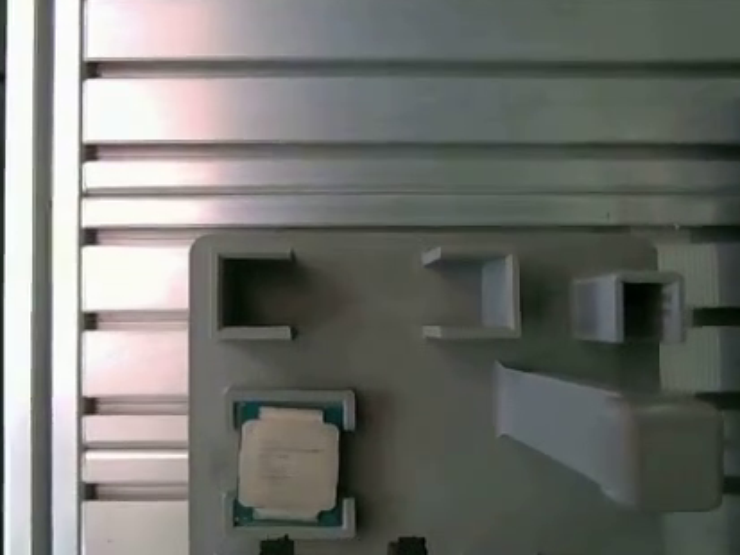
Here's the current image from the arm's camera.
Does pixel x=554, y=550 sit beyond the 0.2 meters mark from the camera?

yes

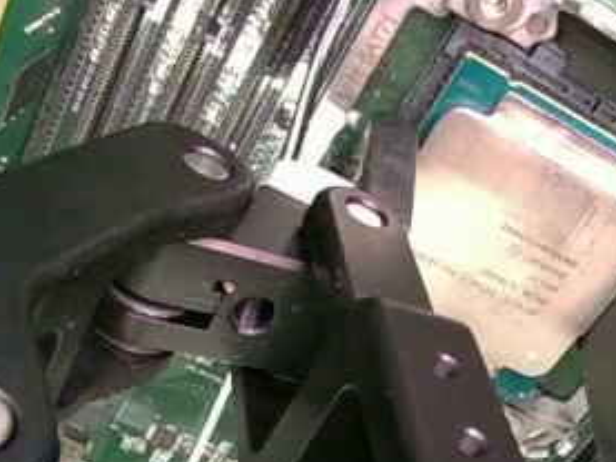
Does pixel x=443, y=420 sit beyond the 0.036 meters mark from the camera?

yes

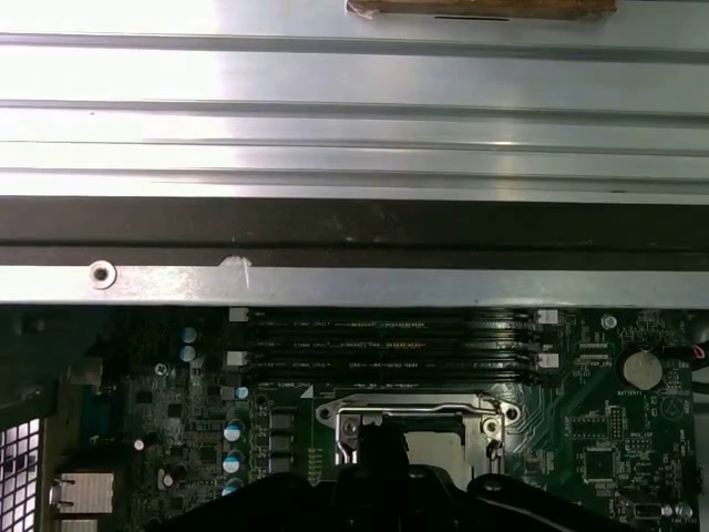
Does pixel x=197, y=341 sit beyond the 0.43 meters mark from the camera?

no

